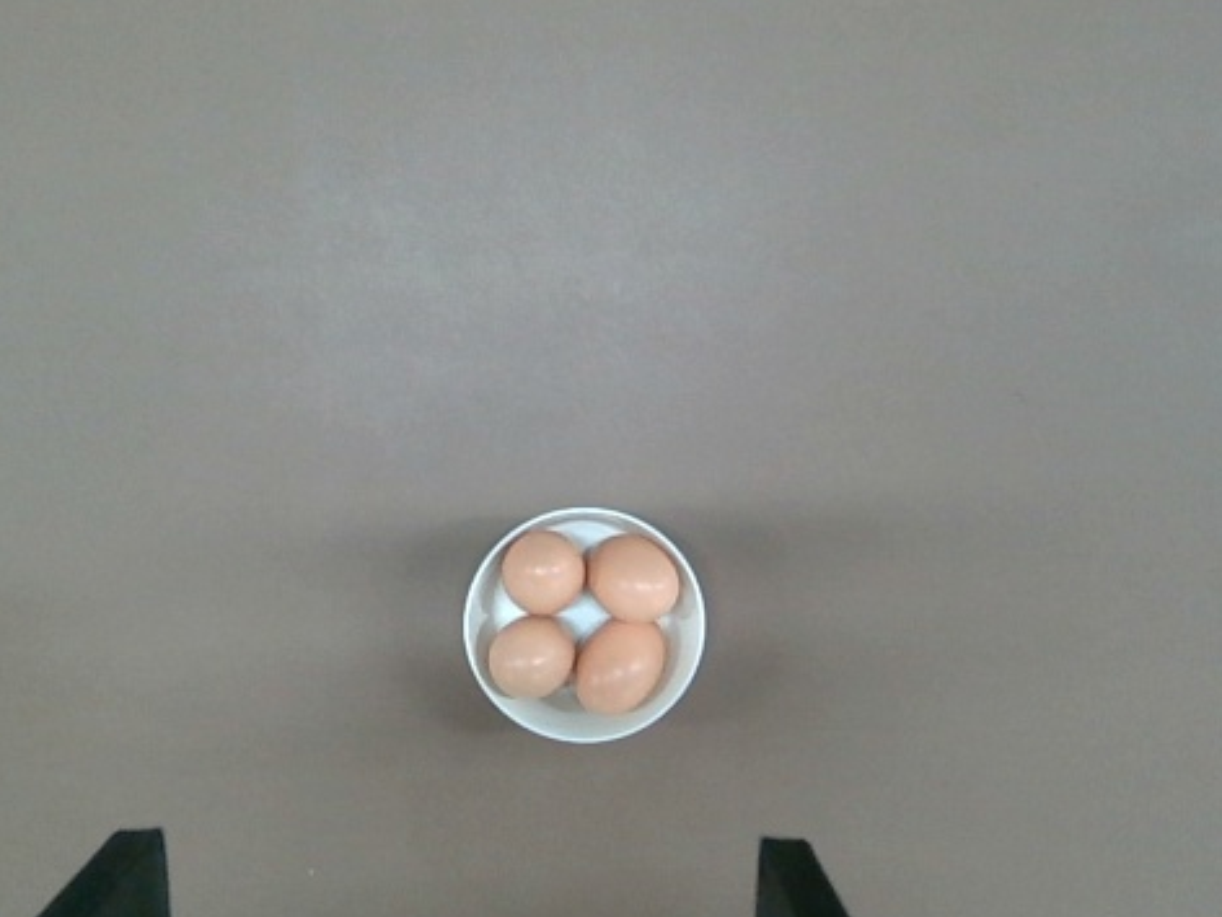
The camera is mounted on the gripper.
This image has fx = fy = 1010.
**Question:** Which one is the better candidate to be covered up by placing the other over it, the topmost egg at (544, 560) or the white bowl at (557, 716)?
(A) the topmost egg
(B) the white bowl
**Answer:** (A)

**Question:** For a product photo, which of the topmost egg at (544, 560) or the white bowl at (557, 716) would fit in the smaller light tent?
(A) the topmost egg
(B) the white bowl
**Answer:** (A)

